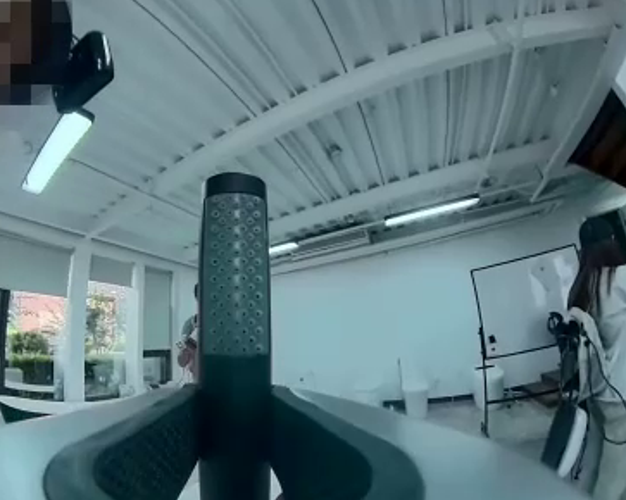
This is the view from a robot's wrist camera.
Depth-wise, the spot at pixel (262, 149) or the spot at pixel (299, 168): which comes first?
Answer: the spot at pixel (262, 149)
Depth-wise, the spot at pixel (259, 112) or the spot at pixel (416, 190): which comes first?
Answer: the spot at pixel (259, 112)
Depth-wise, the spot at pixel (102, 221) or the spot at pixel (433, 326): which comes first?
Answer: the spot at pixel (102, 221)
